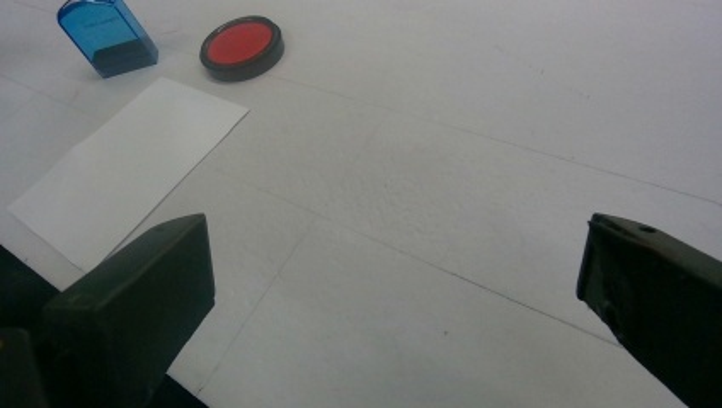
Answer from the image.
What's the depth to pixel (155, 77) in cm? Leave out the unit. 31.3
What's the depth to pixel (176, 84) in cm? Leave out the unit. 30.3
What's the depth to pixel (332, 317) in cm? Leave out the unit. 18.3
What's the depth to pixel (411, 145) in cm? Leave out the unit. 23.3
